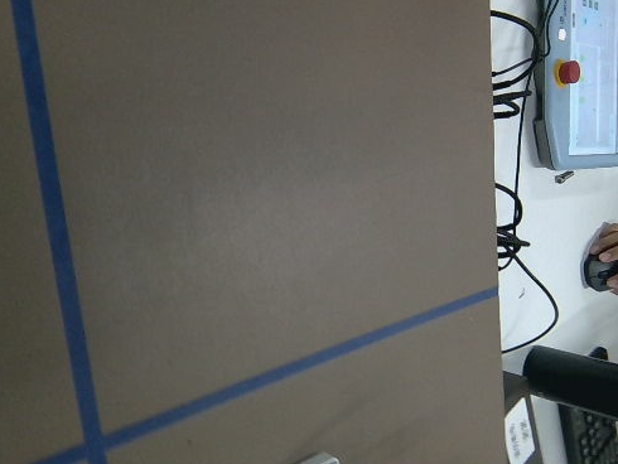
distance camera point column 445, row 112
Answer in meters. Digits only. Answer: 0.504
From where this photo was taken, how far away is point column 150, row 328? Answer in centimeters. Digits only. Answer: 34.8
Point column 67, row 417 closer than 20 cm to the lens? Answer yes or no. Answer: No
